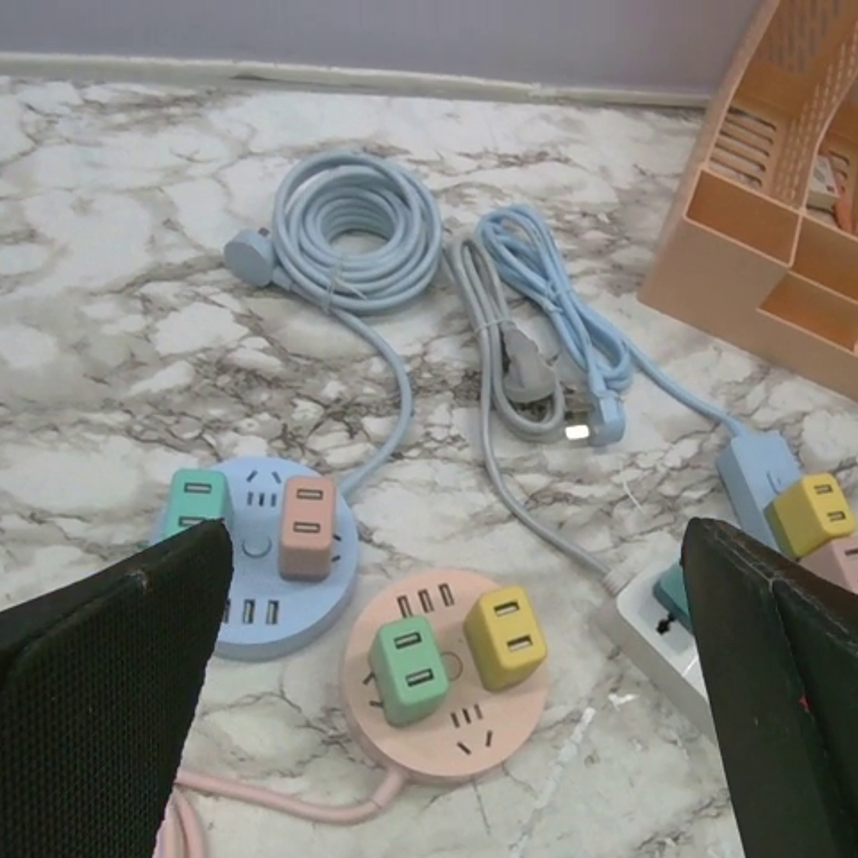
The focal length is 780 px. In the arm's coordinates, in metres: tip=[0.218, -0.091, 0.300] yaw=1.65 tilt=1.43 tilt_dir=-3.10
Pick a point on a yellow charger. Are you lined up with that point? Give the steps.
Yellow charger: at (812, 517)
Where the gripper would land, going straight down: (355, 773)
Error right in the picture ≈ 0.250 m
Error up in the picture ≈ 0.135 m
Picture right, in the arm's axes = (cos(yaw), sin(yaw)) = (cos(1.65), sin(1.65)) = (-0.079, 0.997)
Picture up, in the arm's axes = (-sin(yaw), cos(yaw)) = (-0.997, -0.079)
Move = error right * picture right + error up * picture up = 0.250 * (-0.079, 0.997) + 0.135 * (-0.997, -0.079) = (-0.154, 0.239) m
New position = tip + move = (0.218, -0.091) + (-0.154, 0.239) = (0.064, 0.148) m
Distance to move = sqrt((-0.154)^2 + 0.239^2) = 0.284 m
Lined up (within 0.02 m)? 0.284 >= 0.02, so no
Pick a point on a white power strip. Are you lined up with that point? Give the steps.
White power strip: at (664, 651)
Where the gripper would land, going straight down: (355, 773)
Error right in the picture ≈ 0.164 m
Error up in the picture ≈ 0.063 m
Picture right, in the arm's axes = (cos(yaw), sin(yaw)) = (cos(1.65), sin(1.65)) = (-0.079, 0.997)
Picture up, in the arm's axes = (-sin(yaw), cos(yaw)) = (-0.997, -0.079)
Move = error right * picture right + error up * picture up = 0.164 * (-0.079, 0.997) + 0.063 * (-0.997, -0.079) = (-0.076, 0.159) m
New position = tip + move = (0.218, -0.091) + (-0.076, 0.159) = (0.142, 0.068) m
Distance to move = sqrt((-0.076)^2 + 0.159^2) = 0.176 m
Lined up (within 0.02 m)? 0.176 >= 0.02, so no
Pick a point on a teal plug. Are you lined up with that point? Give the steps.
Teal plug: at (406, 662)
Where the gripper would land, going straight down: (355, 773)
Error right in the picture ≈ 0.015 m
Error up in the picture ≈ 0.038 m
Picture right, in the arm's axes = (cos(yaw), sin(yaw)) = (cos(1.65), sin(1.65)) = (-0.079, 0.997)
Picture up, in the arm's axes = (-sin(yaw), cos(yaw)) = (-0.997, -0.079)
Move = error right * picture right + error up * picture up = 0.015 * (-0.079, 0.997) + 0.038 * (-0.997, -0.079) = (-0.039, 0.012) m
New position = tip + move = (0.218, -0.091) + (-0.039, 0.012) = (0.179, -0.079) m
Distance to move = sqrt((-0.039)^2 + 0.012^2) = 0.041 m
Lined up (within 0.02 m)? 0.041 >= 0.02, so no
